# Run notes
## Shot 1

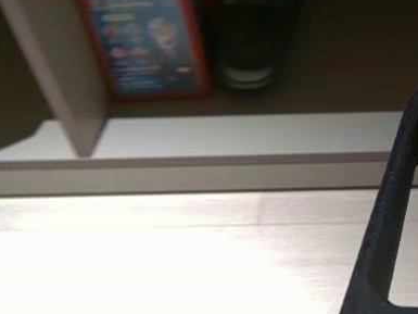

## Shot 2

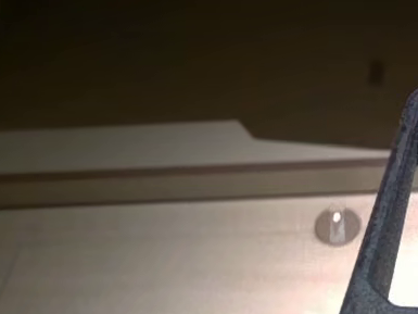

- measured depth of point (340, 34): 1.005 metres
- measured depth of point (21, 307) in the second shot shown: 0.927 metres
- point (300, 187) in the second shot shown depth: 0.913 metres
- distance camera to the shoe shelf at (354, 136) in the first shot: 0.908 metres
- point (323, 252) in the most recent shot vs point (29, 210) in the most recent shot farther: Point (29, 210) in the most recent shot
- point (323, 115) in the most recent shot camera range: 0.917 metres
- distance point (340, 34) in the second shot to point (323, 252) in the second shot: 0.328 metres
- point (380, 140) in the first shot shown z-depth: 0.884 metres
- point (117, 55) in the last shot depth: 1.068 metres
